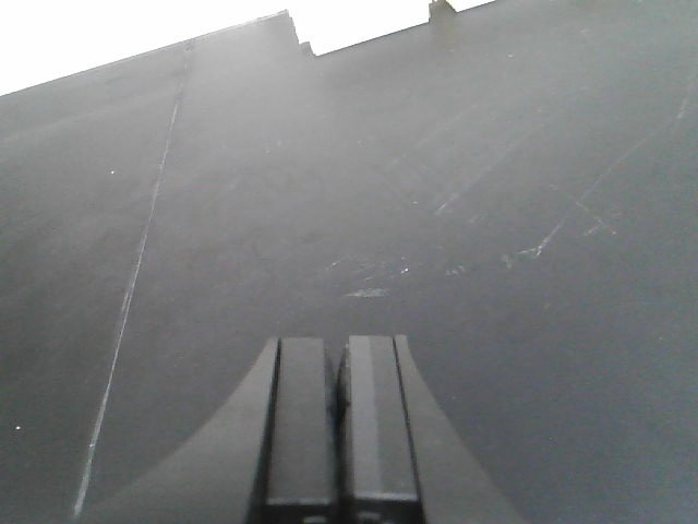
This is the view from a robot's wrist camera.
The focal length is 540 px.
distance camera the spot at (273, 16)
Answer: It's about 73.4cm away.
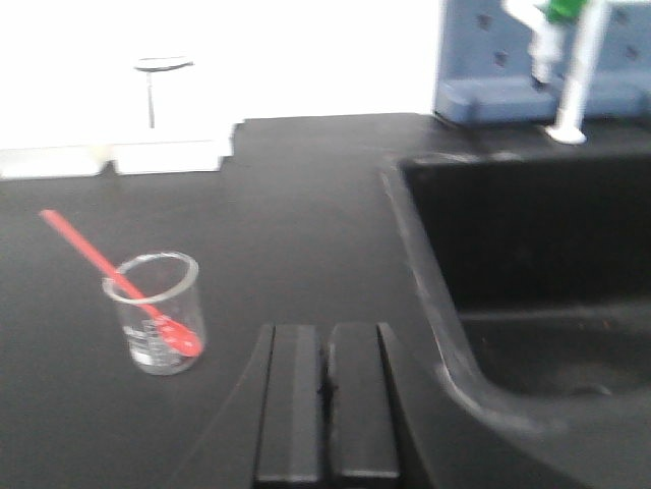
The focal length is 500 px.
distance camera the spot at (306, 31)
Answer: It's about 78.2cm away.
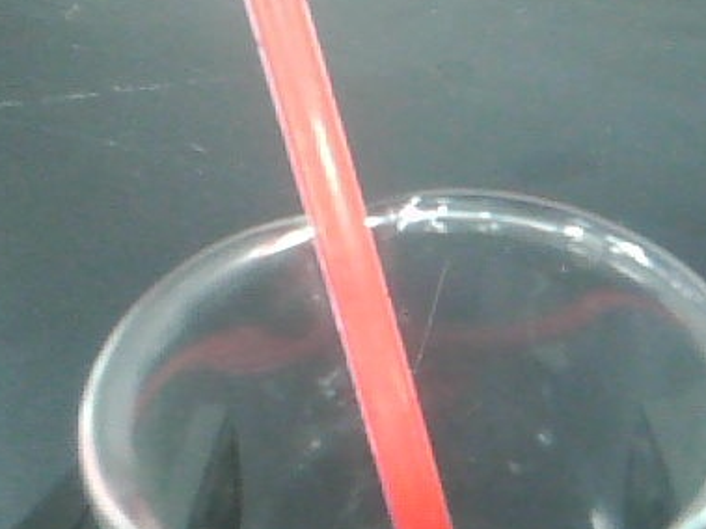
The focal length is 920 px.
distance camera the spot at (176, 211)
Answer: It's about 24.0cm away.
